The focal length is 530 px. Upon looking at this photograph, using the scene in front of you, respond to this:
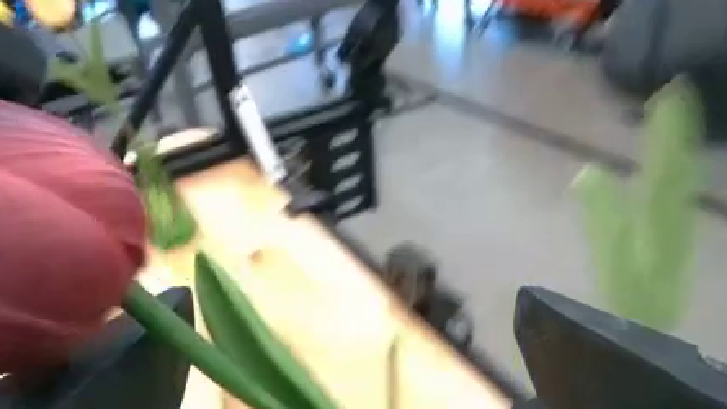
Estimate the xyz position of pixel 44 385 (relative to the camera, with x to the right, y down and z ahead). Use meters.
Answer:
(-0.040, 0.023, 0.062)

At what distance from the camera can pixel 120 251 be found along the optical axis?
7.4 centimetres

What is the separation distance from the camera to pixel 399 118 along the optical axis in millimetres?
3163

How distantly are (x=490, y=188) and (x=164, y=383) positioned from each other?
2390mm

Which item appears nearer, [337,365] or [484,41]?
[337,365]

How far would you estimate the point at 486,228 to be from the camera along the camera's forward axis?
2154 mm

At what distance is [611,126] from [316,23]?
69.29 inches

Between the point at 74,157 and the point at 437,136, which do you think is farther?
the point at 437,136

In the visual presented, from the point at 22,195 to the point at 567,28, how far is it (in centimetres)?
416.8

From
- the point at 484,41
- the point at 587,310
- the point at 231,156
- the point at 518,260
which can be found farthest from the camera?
the point at 484,41

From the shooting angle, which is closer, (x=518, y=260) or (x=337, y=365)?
(x=337, y=365)

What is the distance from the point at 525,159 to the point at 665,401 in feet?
8.689

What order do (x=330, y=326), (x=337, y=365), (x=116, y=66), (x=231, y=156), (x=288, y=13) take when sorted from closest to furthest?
(x=337, y=365)
(x=330, y=326)
(x=231, y=156)
(x=116, y=66)
(x=288, y=13)

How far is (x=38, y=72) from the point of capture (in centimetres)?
19.6

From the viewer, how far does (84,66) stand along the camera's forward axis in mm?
476

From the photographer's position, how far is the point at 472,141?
9.263ft

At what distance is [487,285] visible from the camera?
185.8cm

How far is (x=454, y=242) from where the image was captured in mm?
2085

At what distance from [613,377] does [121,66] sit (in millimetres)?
1367

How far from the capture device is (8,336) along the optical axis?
0.211ft

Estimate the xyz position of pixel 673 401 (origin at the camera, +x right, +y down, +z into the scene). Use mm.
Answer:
(40, 25, 71)

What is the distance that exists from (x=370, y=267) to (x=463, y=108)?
109.59 inches

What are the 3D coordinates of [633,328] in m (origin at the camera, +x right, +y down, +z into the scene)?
(0.043, 0.020, 0.089)
